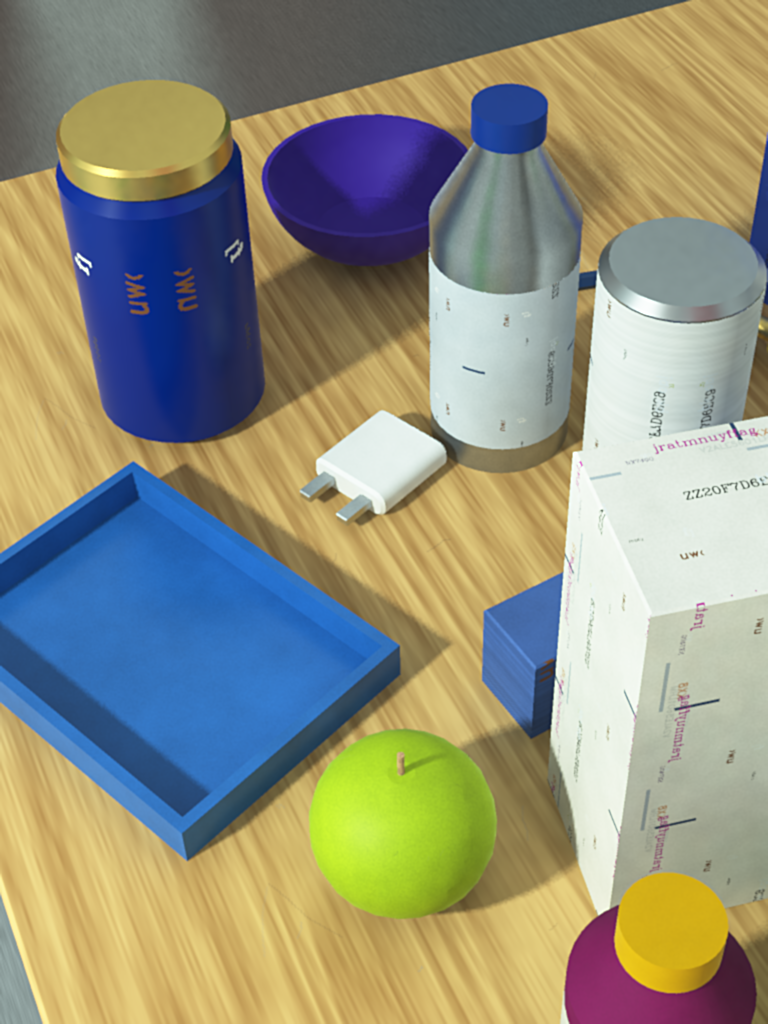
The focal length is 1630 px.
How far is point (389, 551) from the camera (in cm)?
70.2
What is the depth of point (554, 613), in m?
0.617
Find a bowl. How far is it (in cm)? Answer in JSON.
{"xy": [360, 186], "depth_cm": 87.9}
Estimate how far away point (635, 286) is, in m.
0.630
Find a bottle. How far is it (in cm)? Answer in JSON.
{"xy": [503, 290], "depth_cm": 66.0}
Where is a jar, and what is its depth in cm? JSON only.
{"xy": [162, 258], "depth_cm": 67.1}
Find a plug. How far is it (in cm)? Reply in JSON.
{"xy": [376, 466], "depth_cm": 71.9}
